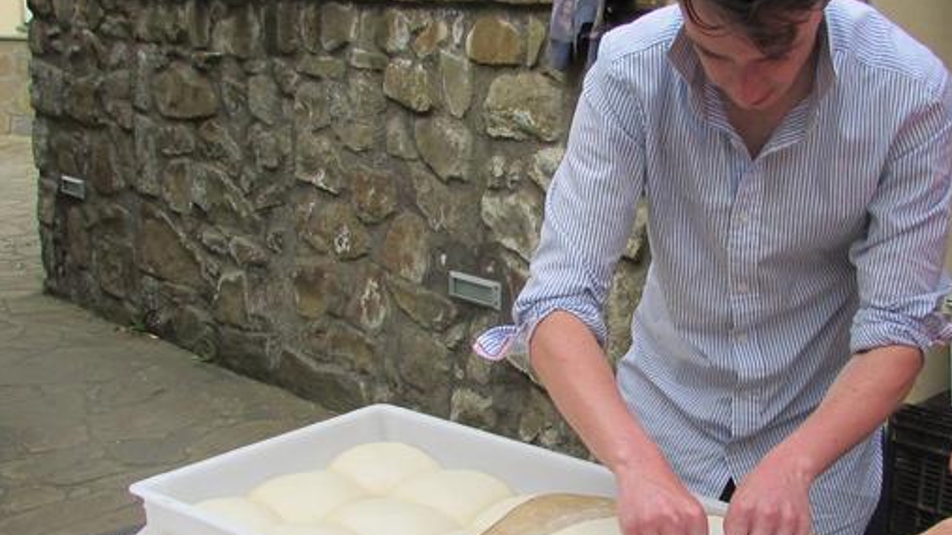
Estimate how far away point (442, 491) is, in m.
1.627
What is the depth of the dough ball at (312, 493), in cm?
159.8
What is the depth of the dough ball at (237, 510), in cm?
151.2
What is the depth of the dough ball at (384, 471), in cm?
168.5
